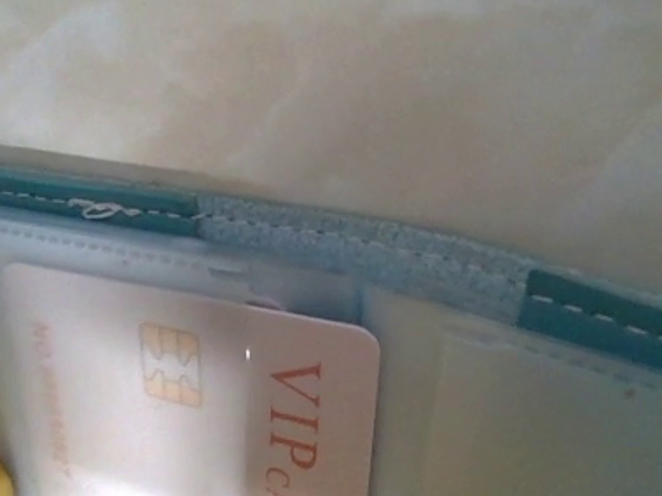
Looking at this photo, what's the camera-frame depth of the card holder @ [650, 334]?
About 3.0 inches.
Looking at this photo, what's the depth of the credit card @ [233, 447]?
About 3.6 inches.
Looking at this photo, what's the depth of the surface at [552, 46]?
About 2.8 inches.
